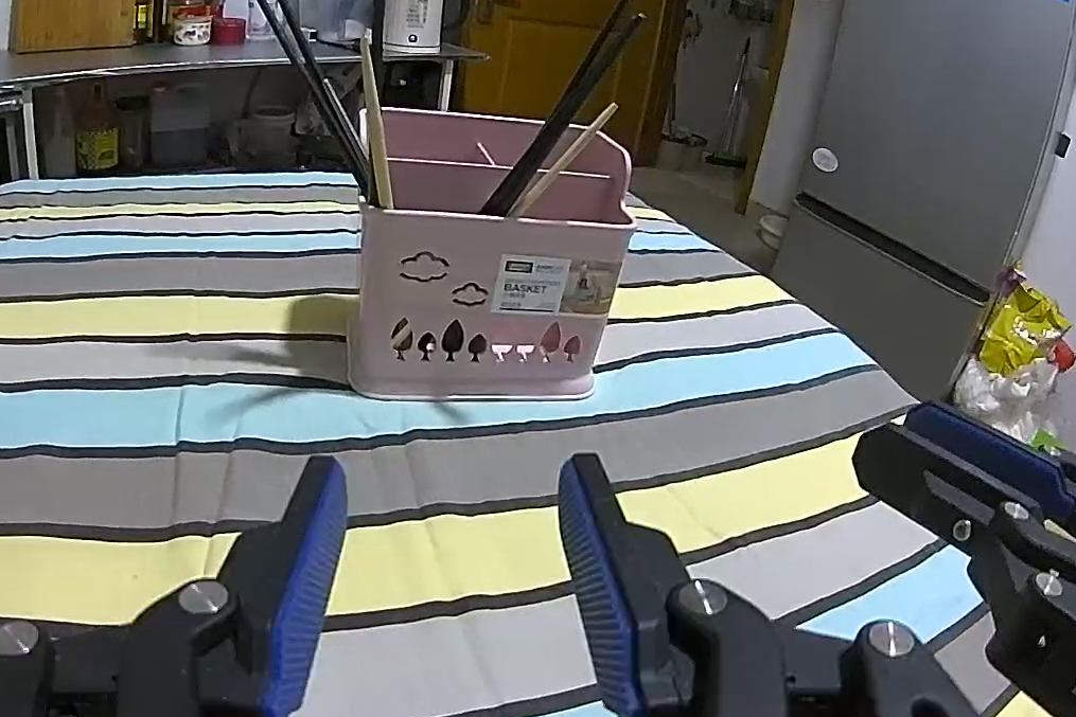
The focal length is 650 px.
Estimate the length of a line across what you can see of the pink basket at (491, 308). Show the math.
Physical span ~ 16.8 cm
Edge pixels: (478, 397), (508, 119)
Apparent span = sqrt((508 - 478)**2 + (397 - 119)**2) = 280 px
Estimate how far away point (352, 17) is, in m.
1.573
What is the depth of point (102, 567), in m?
0.226
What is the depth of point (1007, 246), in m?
0.857
